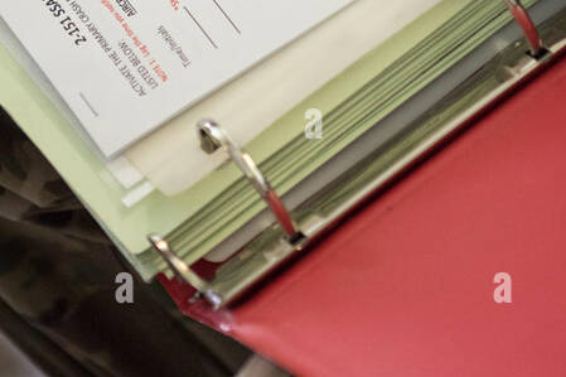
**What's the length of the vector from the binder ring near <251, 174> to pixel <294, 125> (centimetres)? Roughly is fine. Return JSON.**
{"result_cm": 3}

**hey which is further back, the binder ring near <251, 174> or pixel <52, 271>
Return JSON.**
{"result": "pixel <52, 271>"}

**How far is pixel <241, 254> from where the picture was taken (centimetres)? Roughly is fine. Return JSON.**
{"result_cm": 91}

